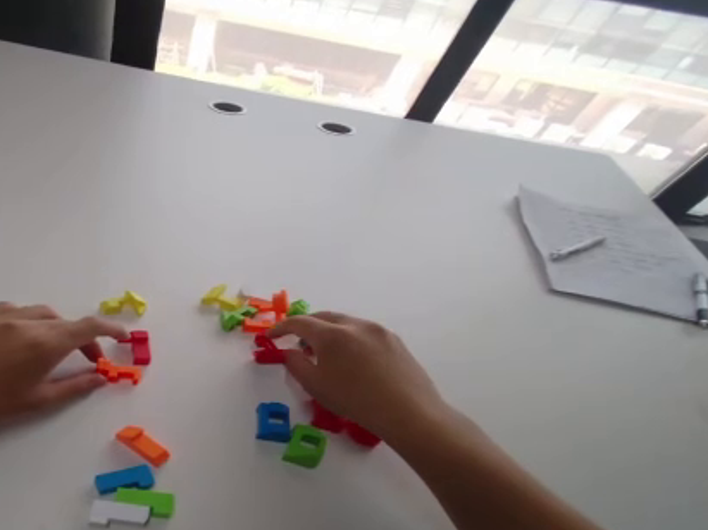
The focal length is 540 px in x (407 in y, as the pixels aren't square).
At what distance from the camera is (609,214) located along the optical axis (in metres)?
1.01

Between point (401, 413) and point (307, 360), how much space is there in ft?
0.31

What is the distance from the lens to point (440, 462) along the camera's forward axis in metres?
0.33

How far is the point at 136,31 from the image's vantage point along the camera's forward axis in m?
1.50

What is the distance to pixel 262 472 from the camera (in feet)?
1.16

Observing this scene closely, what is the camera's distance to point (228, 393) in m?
0.41

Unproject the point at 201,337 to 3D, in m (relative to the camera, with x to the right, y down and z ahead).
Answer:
(-0.127, 0.084, 0.461)

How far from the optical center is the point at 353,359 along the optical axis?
36.9 cm

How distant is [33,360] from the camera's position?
0.29 m

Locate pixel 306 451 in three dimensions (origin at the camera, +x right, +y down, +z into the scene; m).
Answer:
(-0.027, 0.178, 0.378)

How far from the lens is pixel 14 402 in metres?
0.28

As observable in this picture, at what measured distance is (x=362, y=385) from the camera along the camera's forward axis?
1.182 feet

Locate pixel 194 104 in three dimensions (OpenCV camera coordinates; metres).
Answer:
(-0.328, -0.443, 1.177)
